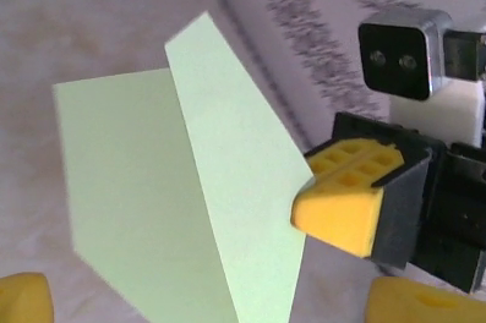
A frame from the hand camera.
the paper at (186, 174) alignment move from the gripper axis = 0.9 cm to the left / 3.4 cm down.
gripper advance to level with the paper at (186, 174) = 10.1 cm.
